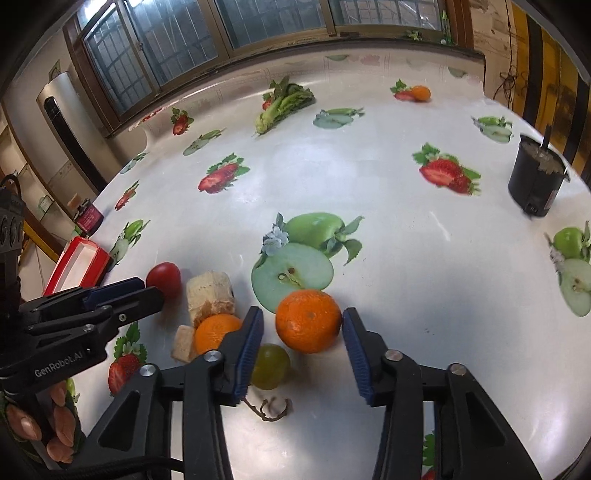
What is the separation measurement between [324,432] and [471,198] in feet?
0.718

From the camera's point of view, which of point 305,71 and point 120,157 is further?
point 120,157

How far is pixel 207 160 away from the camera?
0.314 meters

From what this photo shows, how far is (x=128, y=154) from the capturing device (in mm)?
1469

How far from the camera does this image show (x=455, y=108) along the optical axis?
10.82 inches

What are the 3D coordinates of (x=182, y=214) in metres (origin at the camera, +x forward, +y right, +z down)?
(0.241, -0.142, -0.047)

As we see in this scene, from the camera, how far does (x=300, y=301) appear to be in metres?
0.116

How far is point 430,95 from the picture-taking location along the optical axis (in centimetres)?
28.5

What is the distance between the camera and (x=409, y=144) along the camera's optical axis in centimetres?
22.6

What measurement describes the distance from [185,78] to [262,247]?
1641mm

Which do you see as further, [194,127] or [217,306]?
[194,127]

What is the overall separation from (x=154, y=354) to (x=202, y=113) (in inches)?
20.91

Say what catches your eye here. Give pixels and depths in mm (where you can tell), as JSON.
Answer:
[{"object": "bare grape stem", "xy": [266, 419], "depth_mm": 106}, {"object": "green grape", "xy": [270, 366], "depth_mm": 107}, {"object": "black cup", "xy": [536, 181]}]

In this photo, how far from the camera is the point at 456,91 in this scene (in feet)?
0.972

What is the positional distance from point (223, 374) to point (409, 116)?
376 mm

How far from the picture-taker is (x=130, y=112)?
123.7 centimetres

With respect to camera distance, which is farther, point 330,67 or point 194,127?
point 194,127

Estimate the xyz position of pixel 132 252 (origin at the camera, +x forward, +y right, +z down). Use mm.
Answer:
(230, -214, -2)
